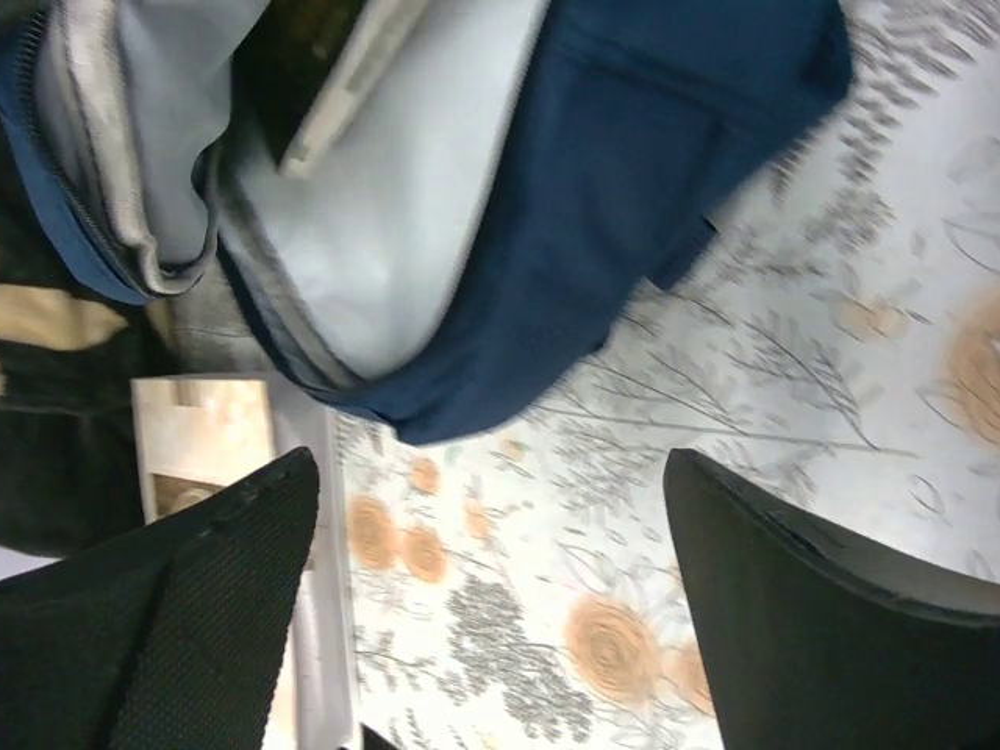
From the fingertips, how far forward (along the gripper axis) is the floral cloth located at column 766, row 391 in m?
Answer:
Approximately 0.055 metres
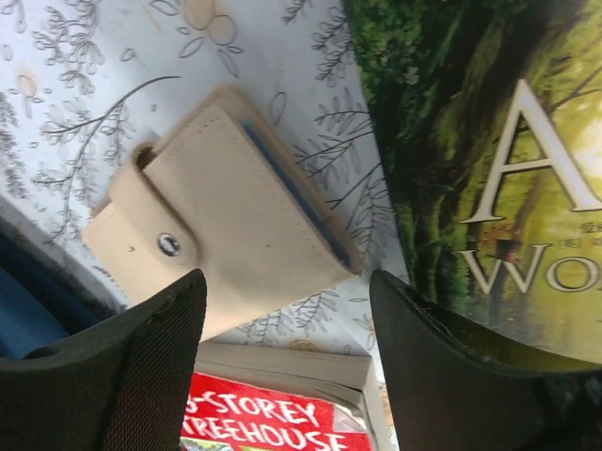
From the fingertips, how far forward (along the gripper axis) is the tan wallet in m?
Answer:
Approximately 0.011 metres
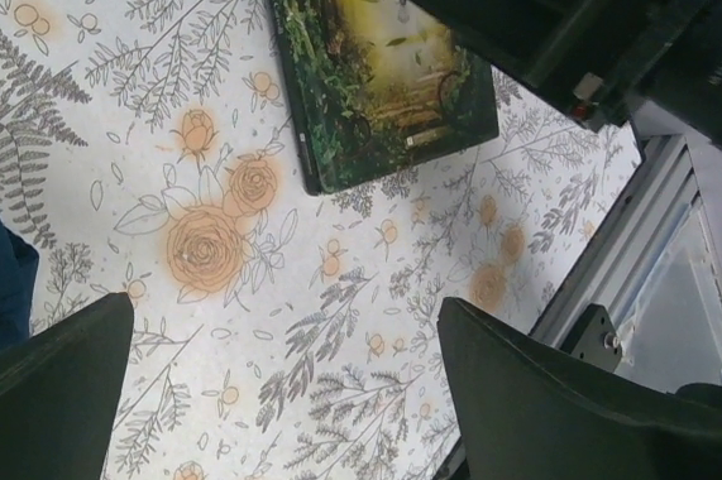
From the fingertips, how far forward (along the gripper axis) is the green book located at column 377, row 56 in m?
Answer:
Approximately 0.185 metres
